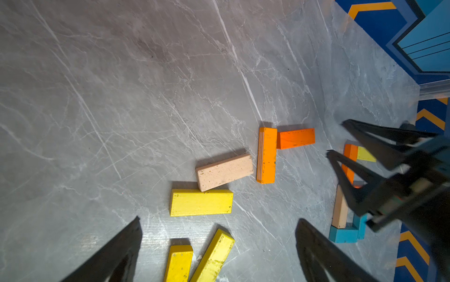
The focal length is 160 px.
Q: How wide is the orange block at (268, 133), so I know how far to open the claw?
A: 0.031 m
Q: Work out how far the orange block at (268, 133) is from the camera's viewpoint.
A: 0.261 m
